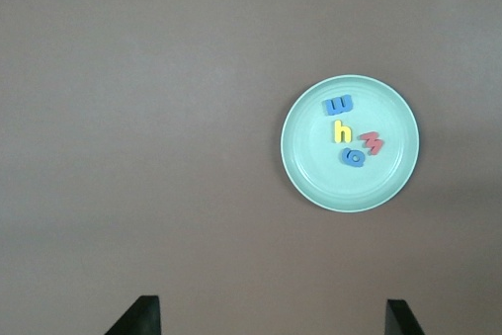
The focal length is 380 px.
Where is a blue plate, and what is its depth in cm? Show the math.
Pixel: (348, 173)
Endpoints: (281, 143), (418, 143)
Span in pixels = 418 − 281 = 137 px
Physical span ≈ 19.9 cm
Depth = focal length × physical span / span in pixels = 380 × 19.9 / 137 = 55.2 cm
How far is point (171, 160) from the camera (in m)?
0.597
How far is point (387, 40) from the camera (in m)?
0.553
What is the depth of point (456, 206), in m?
0.589
